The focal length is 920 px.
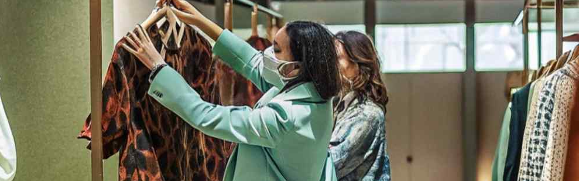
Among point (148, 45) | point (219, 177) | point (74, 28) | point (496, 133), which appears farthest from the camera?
point (496, 133)

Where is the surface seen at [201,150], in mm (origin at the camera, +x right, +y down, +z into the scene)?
(-267, 186, 2856)

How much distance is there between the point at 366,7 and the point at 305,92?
7659 mm

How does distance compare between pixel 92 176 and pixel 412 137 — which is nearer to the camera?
pixel 92 176

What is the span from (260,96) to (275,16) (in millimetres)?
2196

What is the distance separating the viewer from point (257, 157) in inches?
98.4

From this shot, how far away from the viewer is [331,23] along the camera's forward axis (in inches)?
400

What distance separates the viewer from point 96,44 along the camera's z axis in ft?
8.21

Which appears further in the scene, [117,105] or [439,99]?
[439,99]

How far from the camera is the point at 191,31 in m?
2.80

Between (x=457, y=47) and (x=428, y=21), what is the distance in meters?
0.44

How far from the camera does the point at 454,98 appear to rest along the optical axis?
33.5 feet

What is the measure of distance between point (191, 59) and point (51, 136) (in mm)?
1943

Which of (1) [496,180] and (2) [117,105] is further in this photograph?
(1) [496,180]

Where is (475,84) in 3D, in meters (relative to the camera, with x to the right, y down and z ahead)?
(2.06, -0.07, 10.05)

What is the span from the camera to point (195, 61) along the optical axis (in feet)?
9.29

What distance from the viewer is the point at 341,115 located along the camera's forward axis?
12.0 ft

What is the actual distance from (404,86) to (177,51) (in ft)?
25.6

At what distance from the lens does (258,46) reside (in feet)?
14.4

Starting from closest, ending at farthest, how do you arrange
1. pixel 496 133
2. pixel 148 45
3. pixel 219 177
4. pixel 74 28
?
pixel 148 45
pixel 219 177
pixel 74 28
pixel 496 133

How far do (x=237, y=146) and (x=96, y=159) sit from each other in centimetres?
37

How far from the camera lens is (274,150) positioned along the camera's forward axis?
8.24 feet

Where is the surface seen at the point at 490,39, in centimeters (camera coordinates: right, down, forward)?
(222, -57, 998)
